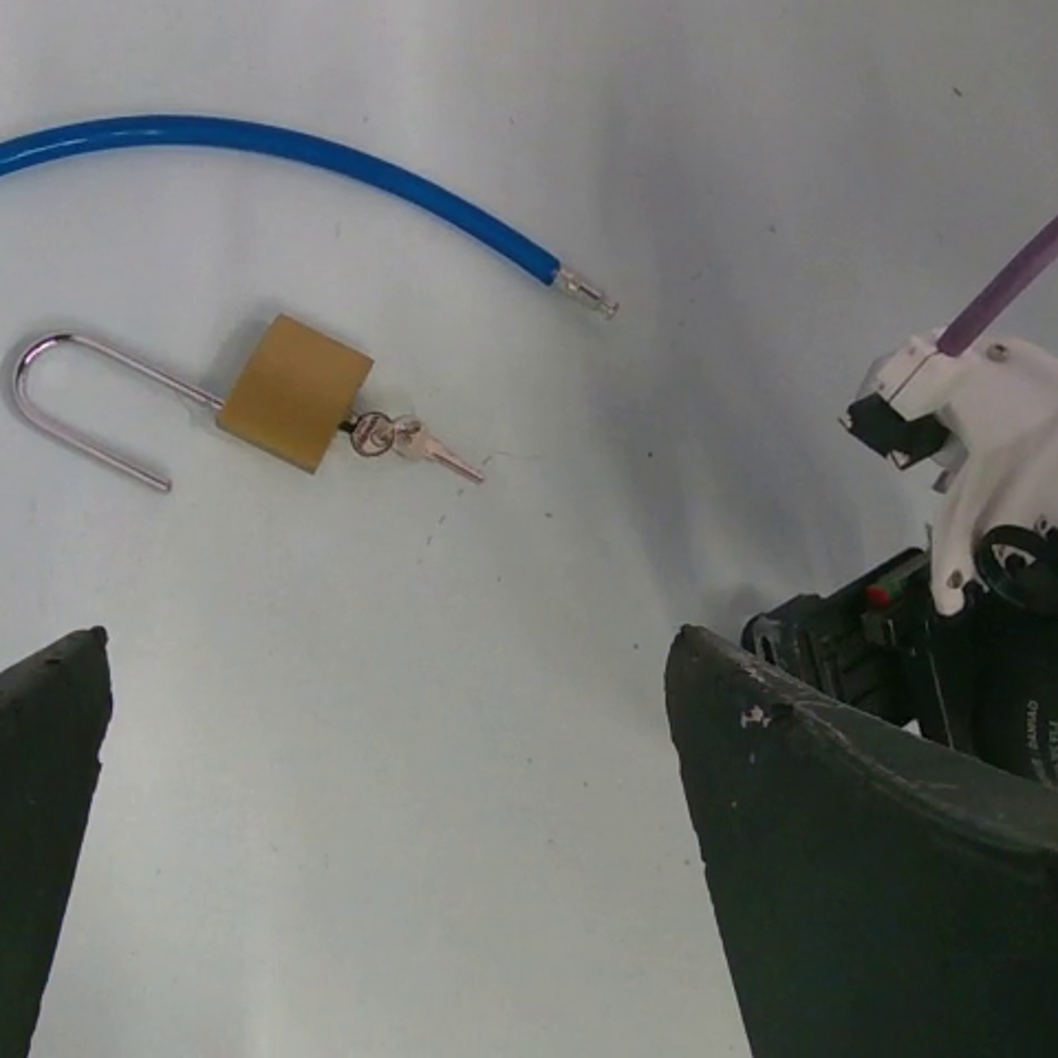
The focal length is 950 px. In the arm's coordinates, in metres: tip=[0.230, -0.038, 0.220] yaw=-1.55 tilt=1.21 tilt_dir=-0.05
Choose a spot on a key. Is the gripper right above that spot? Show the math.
Key: at (413, 441)
Where the gripper would land: (283, 773)
Offset right in the picture ≈ 0.050 m
Offset up in the picture ≈ 0.136 m
Picture right, in the arm's axes = (cos(yaw), sin(yaw)) = (cos(-1.55), sin(-1.55)) = (0.021, -1.000)
Picture up, in the arm's axes = (-sin(yaw), cos(yaw)) = (1.000, 0.021)
Move = offset right * picture right + offset up * picture up = 0.050 * (0.021, -1.000) + 0.136 * (1.000, 0.021) = (0.137, -0.047) m
Goal = tip + move = (0.230, -0.038) + (0.137, -0.047) = (0.367, -0.085) m
Distance to move = sqrt(0.137^2 + (-0.047)^2) = 0.145 m
Lined up (within 0.02 m)? 0.145 >= 0.02, so no
